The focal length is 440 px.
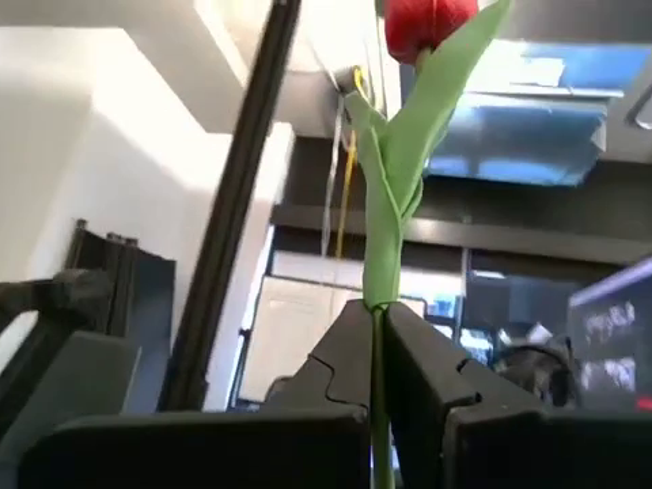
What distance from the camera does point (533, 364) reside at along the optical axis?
1.448 ft

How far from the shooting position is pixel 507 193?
338.6 cm

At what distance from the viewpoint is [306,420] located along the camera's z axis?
1.42 inches

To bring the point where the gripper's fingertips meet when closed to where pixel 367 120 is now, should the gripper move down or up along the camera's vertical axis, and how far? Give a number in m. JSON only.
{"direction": "up", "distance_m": 0.053}

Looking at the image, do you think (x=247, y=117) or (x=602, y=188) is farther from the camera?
(x=602, y=188)

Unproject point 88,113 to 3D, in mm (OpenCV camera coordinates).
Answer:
(-1440, -799, 2725)

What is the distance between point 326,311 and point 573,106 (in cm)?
198.7

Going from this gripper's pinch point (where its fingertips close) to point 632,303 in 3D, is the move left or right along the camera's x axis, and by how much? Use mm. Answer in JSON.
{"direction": "right", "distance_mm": 617}

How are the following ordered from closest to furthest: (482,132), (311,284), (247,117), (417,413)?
(417,413)
(247,117)
(482,132)
(311,284)

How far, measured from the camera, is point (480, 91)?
2432 millimetres

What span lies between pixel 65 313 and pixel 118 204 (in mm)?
2638

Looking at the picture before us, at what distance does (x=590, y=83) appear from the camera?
2175 millimetres

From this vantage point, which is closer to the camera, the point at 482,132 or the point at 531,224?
the point at 482,132

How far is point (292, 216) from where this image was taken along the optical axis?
12.108 feet

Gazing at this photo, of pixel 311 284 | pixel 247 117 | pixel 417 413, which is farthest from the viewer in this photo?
pixel 311 284

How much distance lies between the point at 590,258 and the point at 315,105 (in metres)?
2.37

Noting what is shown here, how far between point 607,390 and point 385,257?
1055 millimetres

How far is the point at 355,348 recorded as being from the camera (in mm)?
78

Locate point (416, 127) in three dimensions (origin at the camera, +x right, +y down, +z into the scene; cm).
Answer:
(2.4, -3.2, 11.8)

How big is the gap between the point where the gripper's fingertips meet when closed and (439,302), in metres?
3.35

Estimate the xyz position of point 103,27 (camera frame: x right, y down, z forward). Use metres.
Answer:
(-1.417, -1.387, 2.853)

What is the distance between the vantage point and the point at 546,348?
1.572 feet

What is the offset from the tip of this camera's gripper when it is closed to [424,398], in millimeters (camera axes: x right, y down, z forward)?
(0, 6, -40)

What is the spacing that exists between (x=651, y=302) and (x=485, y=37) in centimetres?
90.5

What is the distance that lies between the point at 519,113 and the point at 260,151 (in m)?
2.39

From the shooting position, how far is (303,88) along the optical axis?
3.39 meters

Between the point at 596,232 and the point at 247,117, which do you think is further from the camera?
the point at 596,232
